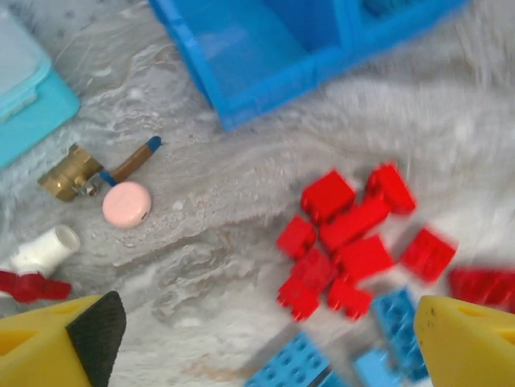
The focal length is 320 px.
- I'm teleoperating. How do I nudge the gripper in its own frame to get to the blue bin at (254,54), in inches? Just the number. Use signs: + is right and up and forward.
= [-0.6, +2.3, +14.3]
- If the end effector travels 5.6 in straight along where it's pointed, does it stop short of the red lego at (330,195)? Return a boolean.
= true
- You're trying to reach the light blue lego at (394,310). Move left or right?
= right
- How big is the gap between the gripper tips and the glossy red brick at (298,238), in inches? Just the number.
= 7.1
- Looking at the image, how far left or right of the fingertips is the red lego at (330,195), in inches? Just the number. Count right as positive.
= +2.3
